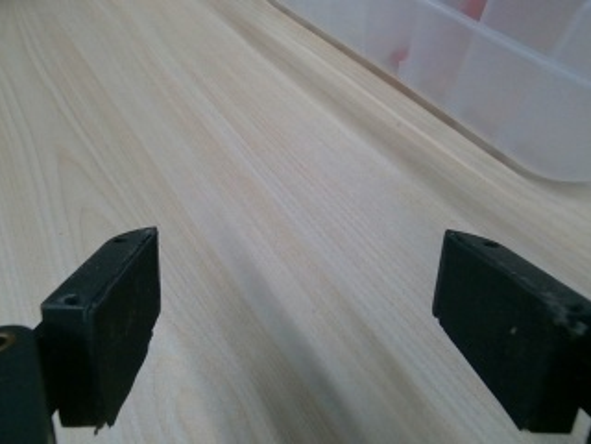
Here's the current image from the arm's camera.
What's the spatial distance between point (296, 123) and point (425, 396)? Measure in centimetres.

12.5 centimetres

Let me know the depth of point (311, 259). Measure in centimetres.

15.3 centimetres

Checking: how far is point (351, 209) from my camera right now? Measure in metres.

0.163 metres

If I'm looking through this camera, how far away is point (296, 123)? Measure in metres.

0.191 metres

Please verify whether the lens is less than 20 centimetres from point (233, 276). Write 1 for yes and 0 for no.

1

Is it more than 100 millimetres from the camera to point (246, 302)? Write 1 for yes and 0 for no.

1

